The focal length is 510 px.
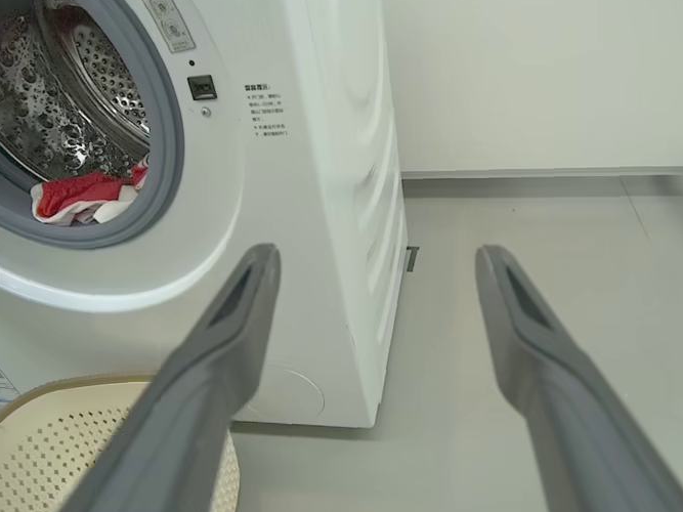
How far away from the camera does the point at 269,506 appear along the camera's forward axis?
24.81 inches

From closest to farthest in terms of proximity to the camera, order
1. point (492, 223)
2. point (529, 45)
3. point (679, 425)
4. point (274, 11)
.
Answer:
point (274, 11) → point (679, 425) → point (529, 45) → point (492, 223)

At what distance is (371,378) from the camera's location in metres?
0.643

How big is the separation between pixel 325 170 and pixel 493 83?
2.148 feet

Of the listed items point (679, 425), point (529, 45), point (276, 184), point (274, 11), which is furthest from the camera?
point (529, 45)

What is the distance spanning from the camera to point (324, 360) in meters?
0.605

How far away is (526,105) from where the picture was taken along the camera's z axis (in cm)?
99.2

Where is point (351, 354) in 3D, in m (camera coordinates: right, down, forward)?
(0.011, 0.113, 0.590)

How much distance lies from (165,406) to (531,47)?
3.328ft

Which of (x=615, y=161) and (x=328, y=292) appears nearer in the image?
(x=328, y=292)

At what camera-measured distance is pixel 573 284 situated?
0.891m

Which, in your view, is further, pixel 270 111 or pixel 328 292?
pixel 328 292

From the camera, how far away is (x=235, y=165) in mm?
480

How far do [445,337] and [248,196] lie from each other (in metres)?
0.469

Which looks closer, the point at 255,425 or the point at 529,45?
the point at 255,425

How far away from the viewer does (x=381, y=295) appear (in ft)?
2.341

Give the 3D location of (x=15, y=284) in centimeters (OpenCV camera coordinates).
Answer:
(-39.8, 3.4, 62.7)

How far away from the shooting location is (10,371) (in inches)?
28.53

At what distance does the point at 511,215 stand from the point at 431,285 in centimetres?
29.5

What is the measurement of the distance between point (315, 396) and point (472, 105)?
67.4 centimetres

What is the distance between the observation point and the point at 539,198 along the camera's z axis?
114.5 cm

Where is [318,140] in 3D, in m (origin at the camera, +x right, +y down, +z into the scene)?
(-0.020, -0.103, 0.448)

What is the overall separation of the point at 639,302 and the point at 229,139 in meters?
0.719
